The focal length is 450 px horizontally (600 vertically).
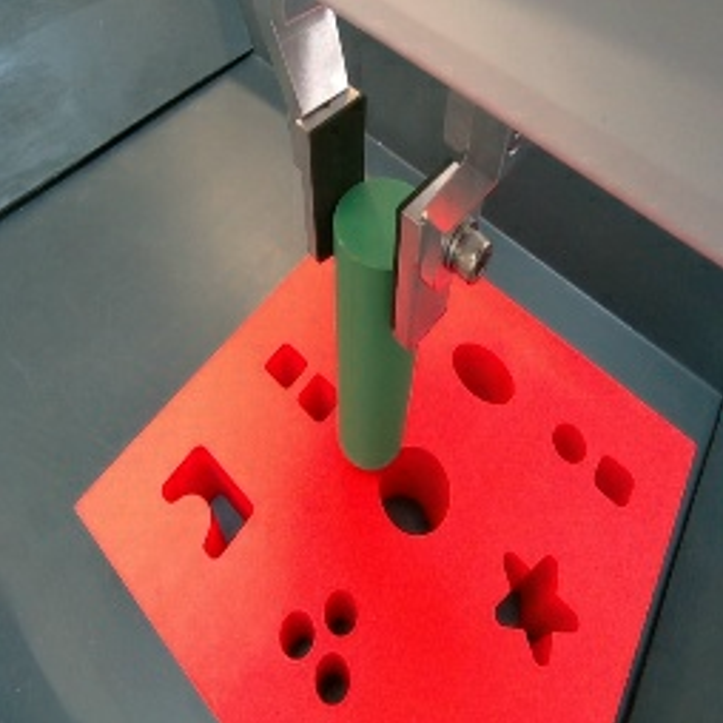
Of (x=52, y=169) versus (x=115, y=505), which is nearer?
(x=115, y=505)

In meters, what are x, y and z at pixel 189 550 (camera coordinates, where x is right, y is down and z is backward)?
(-0.080, 0.066, -0.204)

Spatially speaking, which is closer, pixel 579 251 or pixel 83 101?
pixel 579 251

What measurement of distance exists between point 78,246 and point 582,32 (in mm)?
384

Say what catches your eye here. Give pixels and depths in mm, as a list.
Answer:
- peg [368,328]: 152 mm

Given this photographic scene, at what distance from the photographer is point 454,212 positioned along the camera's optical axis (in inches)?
4.37

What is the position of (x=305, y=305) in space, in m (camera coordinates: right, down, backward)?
(-0.034, -0.025, -0.269)

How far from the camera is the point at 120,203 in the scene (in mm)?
368

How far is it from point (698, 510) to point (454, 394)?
6.55 inches

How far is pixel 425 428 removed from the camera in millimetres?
239

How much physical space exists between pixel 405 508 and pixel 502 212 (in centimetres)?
21.2

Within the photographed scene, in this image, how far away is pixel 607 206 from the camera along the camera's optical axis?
0.317 m

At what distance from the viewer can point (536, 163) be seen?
0.337m

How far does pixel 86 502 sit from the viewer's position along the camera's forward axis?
8.29 inches

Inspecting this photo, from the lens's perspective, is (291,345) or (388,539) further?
(291,345)

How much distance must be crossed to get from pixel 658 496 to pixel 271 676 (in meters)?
0.202

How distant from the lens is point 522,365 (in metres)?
0.260

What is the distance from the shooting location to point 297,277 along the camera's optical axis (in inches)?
10.98
